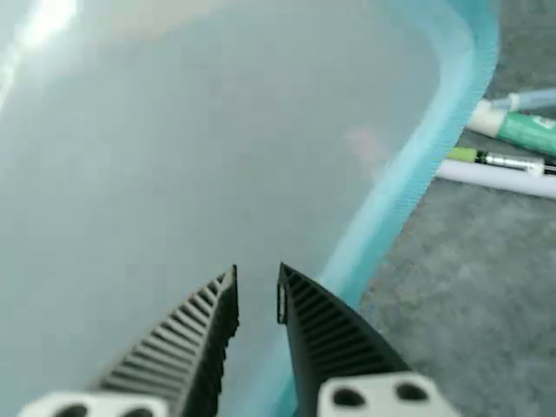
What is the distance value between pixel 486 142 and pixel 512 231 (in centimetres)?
6.6

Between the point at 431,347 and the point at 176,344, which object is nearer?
the point at 176,344

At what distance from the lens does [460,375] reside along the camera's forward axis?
16.7cm

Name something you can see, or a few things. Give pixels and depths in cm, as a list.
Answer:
- white pen [495, 171]: 21.9 cm
- green-and-white tube [517, 129]: 23.6 cm

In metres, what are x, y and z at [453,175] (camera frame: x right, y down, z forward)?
(0.102, -0.019, 0.226)

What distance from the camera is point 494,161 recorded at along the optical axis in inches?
8.93

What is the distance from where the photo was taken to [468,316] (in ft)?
0.593

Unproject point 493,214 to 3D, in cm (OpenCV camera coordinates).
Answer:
(11.6, 0.2, 21.0)

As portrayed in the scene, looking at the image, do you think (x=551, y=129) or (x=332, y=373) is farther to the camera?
(x=551, y=129)

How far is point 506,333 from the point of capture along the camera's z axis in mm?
174

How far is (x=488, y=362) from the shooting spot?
168mm

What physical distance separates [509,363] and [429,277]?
1.90 inches

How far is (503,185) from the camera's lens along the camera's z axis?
21.6 centimetres

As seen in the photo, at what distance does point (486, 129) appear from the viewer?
0.245m

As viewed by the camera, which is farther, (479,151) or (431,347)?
(479,151)

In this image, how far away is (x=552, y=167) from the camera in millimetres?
217

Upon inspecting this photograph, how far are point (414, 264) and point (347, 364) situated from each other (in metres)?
0.148

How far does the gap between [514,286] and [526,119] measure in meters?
0.111
